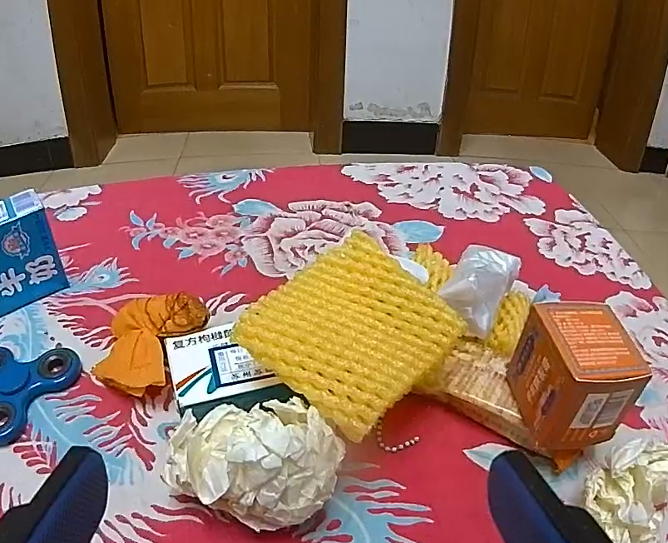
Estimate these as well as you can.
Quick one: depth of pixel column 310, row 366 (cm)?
About 20.2cm.
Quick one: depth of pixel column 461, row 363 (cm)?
About 25.0cm.
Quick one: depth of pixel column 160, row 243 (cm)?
About 35.6cm.
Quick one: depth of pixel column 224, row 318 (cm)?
About 29.2cm.
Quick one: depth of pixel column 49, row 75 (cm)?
About 147.9cm.
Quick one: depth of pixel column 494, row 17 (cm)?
About 175.2cm.
